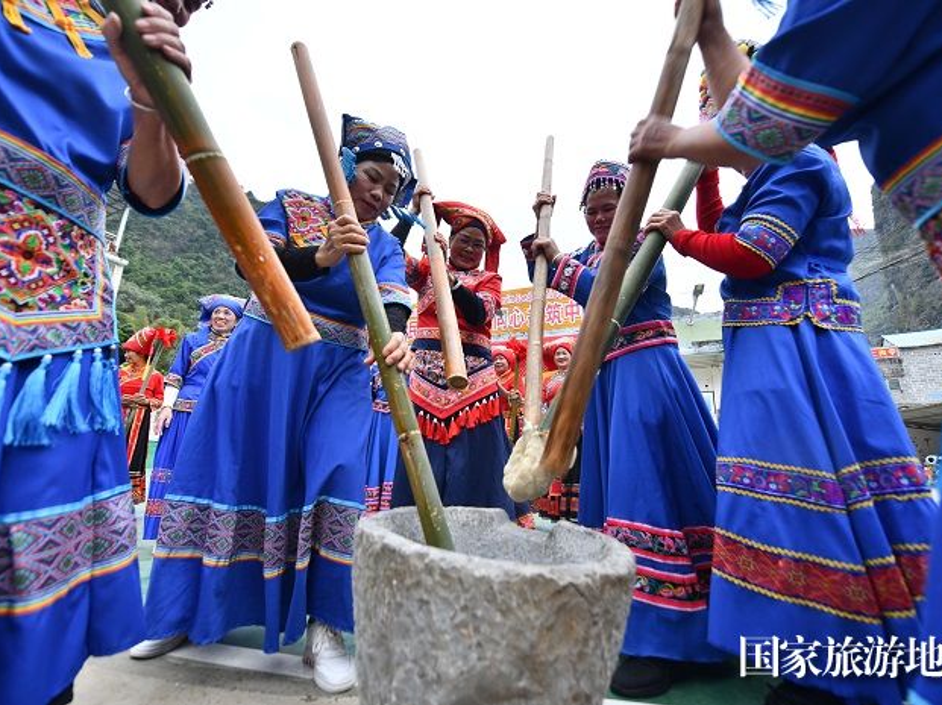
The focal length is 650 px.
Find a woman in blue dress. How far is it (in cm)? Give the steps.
Position in the image: (285, 438)
Opposite edges: (217, 639), (372, 125)
Size in the image = sqrt((372 - 217)^2 + (639 - 125)^2) = 537 px
Actual size ≈ 159.1 cm
Distance = focal length * actual size / size in the image = 650 * 159.1 / 537 = 192.6 cm
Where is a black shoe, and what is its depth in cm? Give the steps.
Position in the image: (642, 676)
Opposite edges: (610, 683), (671, 675)
Size in the image = sqrt((671 - 610)^2 + (683 - 675)^2) = 62 px
Actual size ≈ 16.3 cm
Distance = focal length * actual size / size in the image = 650 * 16.3 / 62 = 170.9 cm
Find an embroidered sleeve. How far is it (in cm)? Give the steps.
Position in the image: (783, 206)
Opposite edges: (754, 252), (816, 149)
Size in the image = sqrt((816 - 754)^2 + (252 - 149)^2) = 120 px
Actual size ≈ 31.2 cm
Distance = focal length * actual size / size in the image = 650 * 31.2 / 120 = 169.0 cm
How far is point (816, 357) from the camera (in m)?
1.66
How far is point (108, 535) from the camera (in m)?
1.26
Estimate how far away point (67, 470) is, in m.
1.20
